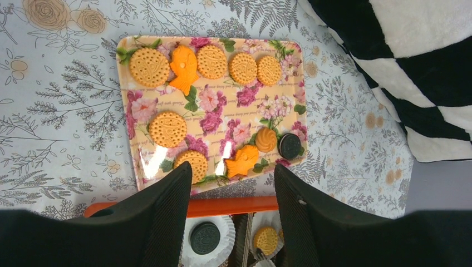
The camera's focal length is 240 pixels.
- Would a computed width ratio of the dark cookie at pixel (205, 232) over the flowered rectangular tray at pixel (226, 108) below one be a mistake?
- no
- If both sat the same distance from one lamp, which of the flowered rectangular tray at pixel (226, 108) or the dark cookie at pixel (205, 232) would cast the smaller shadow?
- the dark cookie
